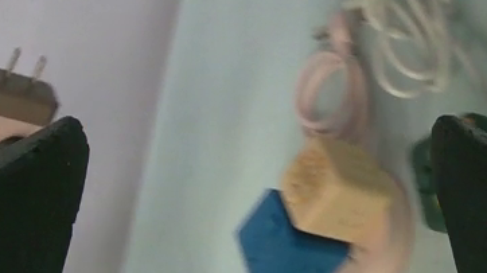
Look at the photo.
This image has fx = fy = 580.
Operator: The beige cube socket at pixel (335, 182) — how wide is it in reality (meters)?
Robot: About 0.081 meters
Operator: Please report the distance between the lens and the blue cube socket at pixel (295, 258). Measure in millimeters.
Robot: About 422 millimeters
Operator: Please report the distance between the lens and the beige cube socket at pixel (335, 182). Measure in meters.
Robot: About 0.403 meters
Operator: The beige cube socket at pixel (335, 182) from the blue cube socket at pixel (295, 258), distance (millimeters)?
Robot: About 69 millimeters
